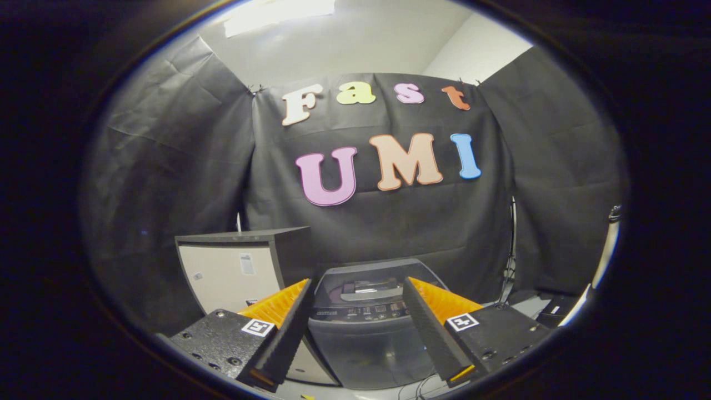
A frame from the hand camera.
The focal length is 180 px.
**The spot at pixel column 418, row 185 is how far from the camera?**
850 millimetres

**What's the camera's distance to the spot at pixel column 259, row 323?**
60 millimetres

**Which is the more distant of the spot at pixel column 281, row 279 and the spot at pixel column 442, row 93?**
the spot at pixel column 442, row 93

